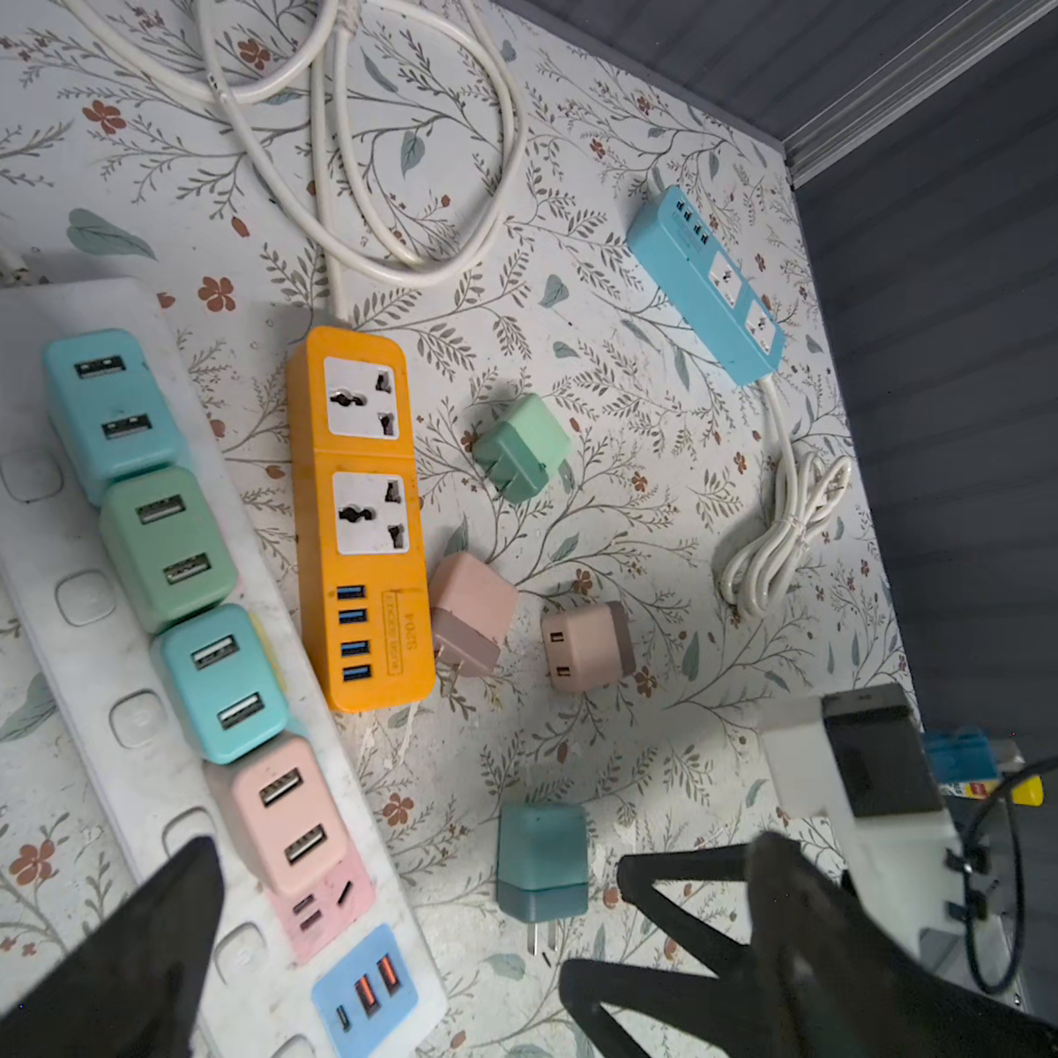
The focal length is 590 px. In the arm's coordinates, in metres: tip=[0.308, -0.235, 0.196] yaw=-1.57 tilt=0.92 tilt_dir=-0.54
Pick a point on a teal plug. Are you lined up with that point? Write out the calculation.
Teal plug: at (526, 443)
Going straight down, the gripper lands at: (287, 794)
Gap right in the picture ≈ 0.129 m
Gap up in the picture ≈ 0.154 m
Picture right, in the arm's axes = (cos(yaw), sin(yaw)) = (cos(-1.57), sin(-1.57)) = (0.001, -1.000)
Picture up, in the arm's axes = (-sin(yaw), cos(yaw)) = (1.000, 0.001)
Move = gap right × picture right + gap up × picture up = 0.129 × (0.001, -1.000) + 0.154 × (1.000, 0.001) = (0.154, -0.129) m
New position = tip + move = (0.308, -0.235) + (0.154, -0.129) = (0.462, -0.364) m
Length of the move = √(0.154² + (-0.129)²) = 0.201 m
Lined up (within 0.02 m)? 0.201 ≥ 0.02, so no
